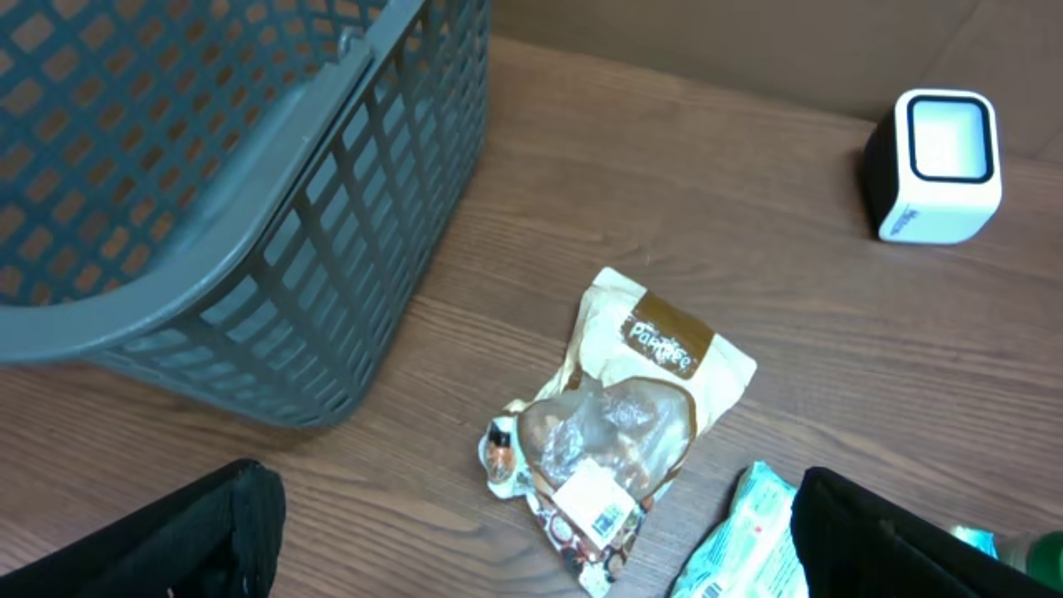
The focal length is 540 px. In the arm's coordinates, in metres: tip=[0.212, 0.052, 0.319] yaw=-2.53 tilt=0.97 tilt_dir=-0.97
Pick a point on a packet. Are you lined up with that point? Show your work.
Packet: pixel (585, 449)
Going straight down, the gripper lands at: (522, 577)
Offset right in the picture ≈ 0.043 m
Offset up in the picture ≈ 0.081 m
Picture right, in the arm's axes = (cos(yaw), sin(yaw)) = (cos(-2.53), sin(-2.53)) = (-0.819, -0.574)
Picture up, in the arm's axes = (-sin(yaw), cos(yaw)) = (0.574, -0.819)
Move = offset right · picture right + offset up · picture up = 0.043 · (-0.819, -0.574) + 0.081 · (0.574, -0.819) = (0.011, -0.091) m
Goal = tip + move = (0.212, 0.052) + (0.011, -0.091) = (0.223, -0.039) m
Distance to move = √(0.011² + (-0.091)²) = 0.092 m
Lined up (within 0.02 m)? 0.092 ≥ 0.02, so no
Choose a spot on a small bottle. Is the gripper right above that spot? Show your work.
Small bottle: pixel (1032, 550)
Going straight down, the gripper lands at: (522, 577)
Offset right in the picture ≈ 0.308 m
Offset up in the picture ≈ 0.012 m
Picture right, in the arm's axes = (cos(yaw), sin(yaw)) = (cos(-2.53), sin(-2.53)) = (-0.819, -0.574)
Picture up, in the arm's axes = (-sin(yaw), cos(yaw)) = (0.574, -0.819)
Move = offset right · picture right + offset up · picture up = 0.308 · (-0.819, -0.574) + 0.012 · (0.574, -0.819) = (-0.245, -0.187) m
Goal = tip + move = (0.212, 0.052) + (-0.245, -0.187) = (-0.033, -0.135) m
Distance to move = √((-0.245)² + (-0.187)²) = 0.308 m
Lined up (within 0.02 m)? 0.308 ≥ 0.02, so no
